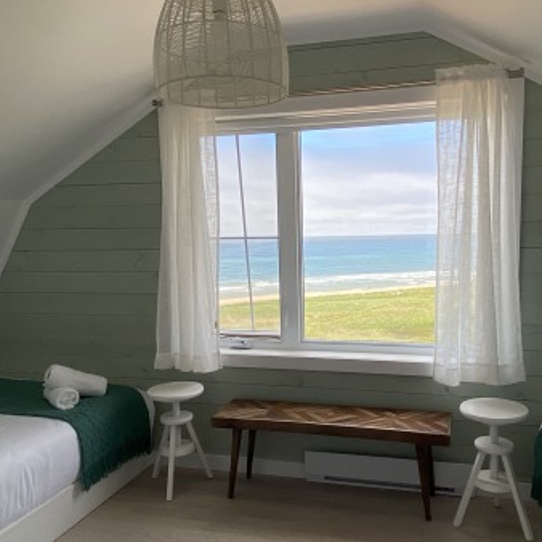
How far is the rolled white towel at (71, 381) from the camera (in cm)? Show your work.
Endpoints: (44, 374), (107, 388)
True size ≈ 33.9 cm
Size in pixels = √((107 - 44)² + (388 - 374)²) = 65 px
Focal length ≈ 540 px
Depth = focal length × true size / size in pixels = 540 × 33.9 / 65 = 281.6 cm
